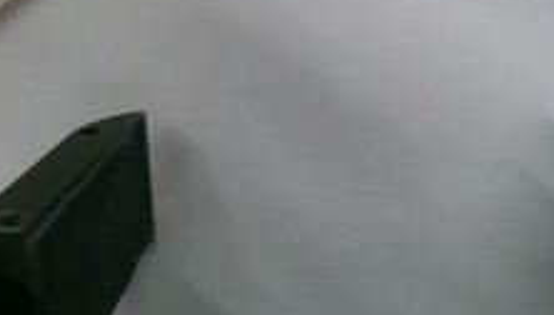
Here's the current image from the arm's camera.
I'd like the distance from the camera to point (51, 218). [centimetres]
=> About 6.3 cm
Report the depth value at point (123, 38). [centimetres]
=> About 12.3 cm
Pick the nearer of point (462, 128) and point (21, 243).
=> Point (21, 243)
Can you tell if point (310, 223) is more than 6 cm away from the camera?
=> Yes
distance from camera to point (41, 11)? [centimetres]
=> About 12.7 cm
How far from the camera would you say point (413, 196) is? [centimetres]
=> About 10.5 cm
